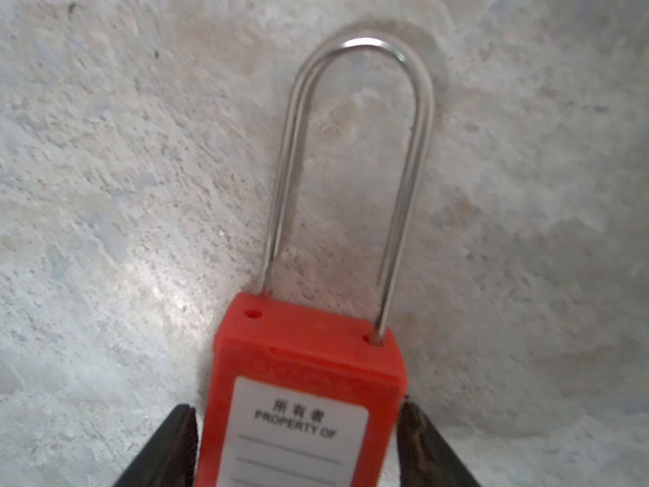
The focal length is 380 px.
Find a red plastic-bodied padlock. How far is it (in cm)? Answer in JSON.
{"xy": [308, 387], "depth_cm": 7.5}
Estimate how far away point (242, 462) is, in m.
0.079
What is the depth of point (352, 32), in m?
0.080
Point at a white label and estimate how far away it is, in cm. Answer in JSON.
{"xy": [293, 441], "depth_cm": 7.7}
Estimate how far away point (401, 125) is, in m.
0.083
